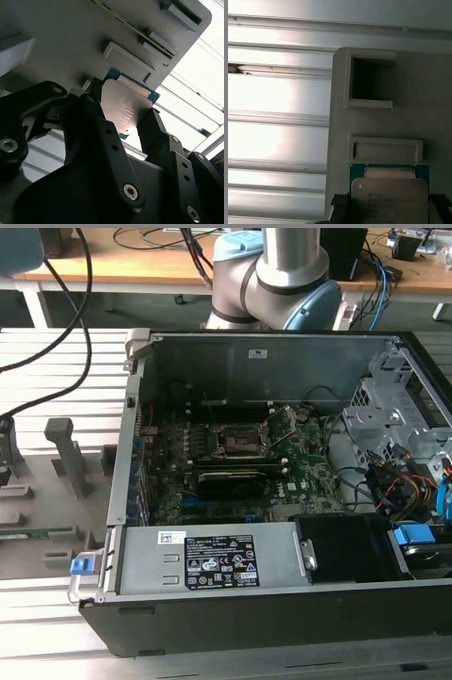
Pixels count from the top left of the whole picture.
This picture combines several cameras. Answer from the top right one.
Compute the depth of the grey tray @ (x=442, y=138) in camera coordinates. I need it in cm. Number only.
21.5
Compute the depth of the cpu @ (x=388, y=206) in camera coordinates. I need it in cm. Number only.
14.4
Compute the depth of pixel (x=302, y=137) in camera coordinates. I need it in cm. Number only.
23.3
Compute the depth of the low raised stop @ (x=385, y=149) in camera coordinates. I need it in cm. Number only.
20.8
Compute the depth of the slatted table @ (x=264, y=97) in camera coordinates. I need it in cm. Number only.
23.5
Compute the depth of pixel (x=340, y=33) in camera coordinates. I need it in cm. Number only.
22.6
